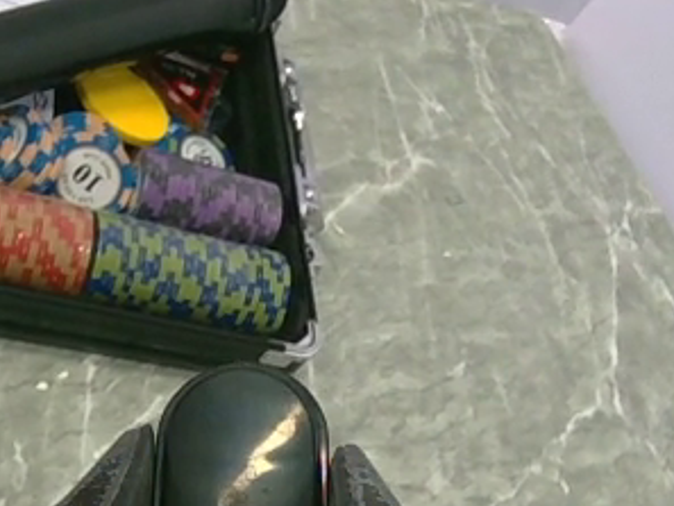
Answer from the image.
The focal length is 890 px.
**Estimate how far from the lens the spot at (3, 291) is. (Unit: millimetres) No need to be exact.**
324 millimetres

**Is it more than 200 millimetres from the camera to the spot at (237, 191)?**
yes

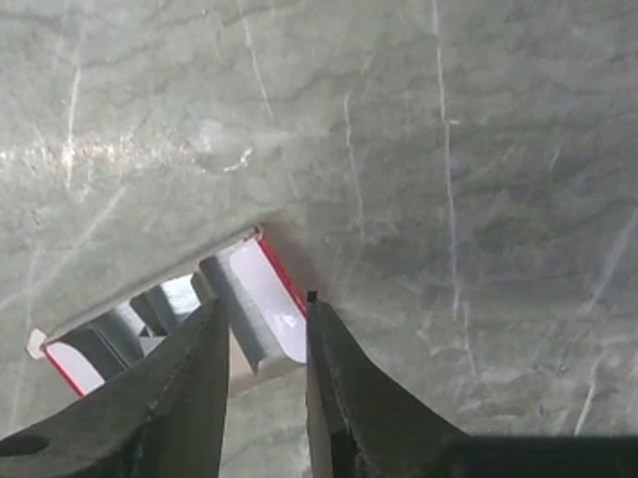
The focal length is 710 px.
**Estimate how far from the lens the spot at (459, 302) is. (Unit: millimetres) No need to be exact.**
188 millimetres

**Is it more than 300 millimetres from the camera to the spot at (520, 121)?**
no

